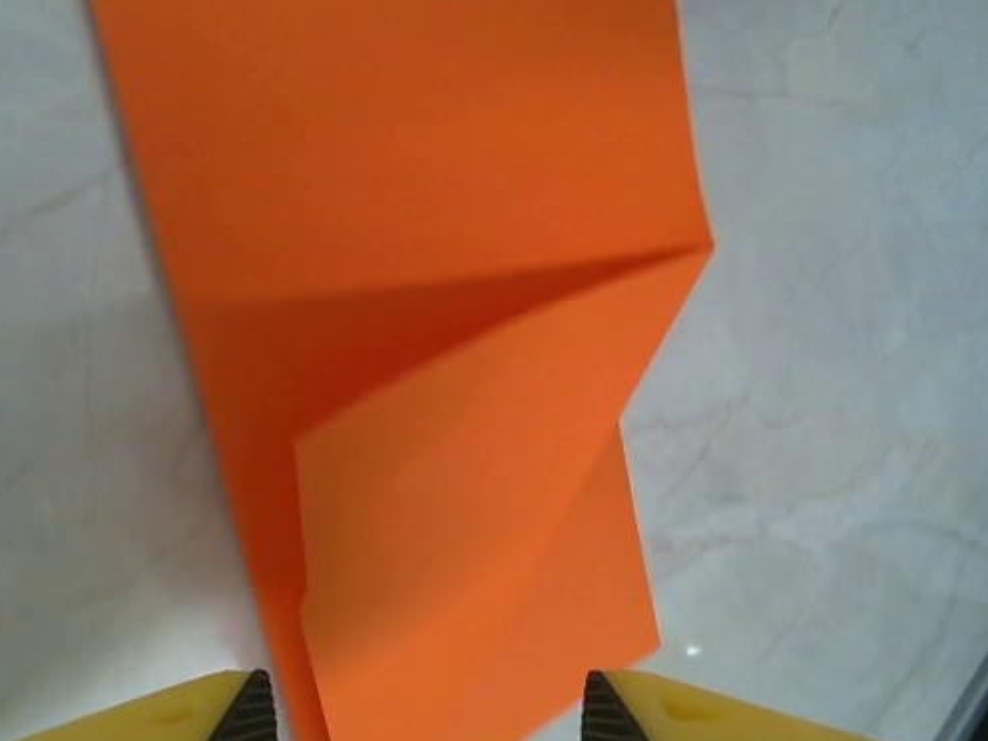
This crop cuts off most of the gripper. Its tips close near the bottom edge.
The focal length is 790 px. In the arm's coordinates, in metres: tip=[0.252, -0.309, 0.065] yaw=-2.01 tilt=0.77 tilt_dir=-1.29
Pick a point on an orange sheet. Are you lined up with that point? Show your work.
Orange sheet: pixel (413, 152)
Spot straight below the gripper: (263, 633)
Error right in the image ≈ 0.028 m
Error up in the image ≈ 0.085 m
Image right, in the arm's axes = (cos(yaw), sin(yaw)) = (cos(-2.01), sin(-2.01)) = (-0.425, -0.905)
Image up, in the arm's axes = (-sin(yaw), cos(yaw)) = (0.905, -0.425)
Move = error right · image right + error up · image up = 0.028 · (-0.425, -0.905) + 0.085 · (0.905, -0.425) = (0.065, -0.061) m
Target = tip + move = (0.252, -0.309) + (0.065, -0.061) = (0.317, -0.370) m
Distance to move = √(0.065² + (-0.061)²) = 0.089 m
Lined up (within 0.02 m)? 0.089 ≥ 0.02, so no
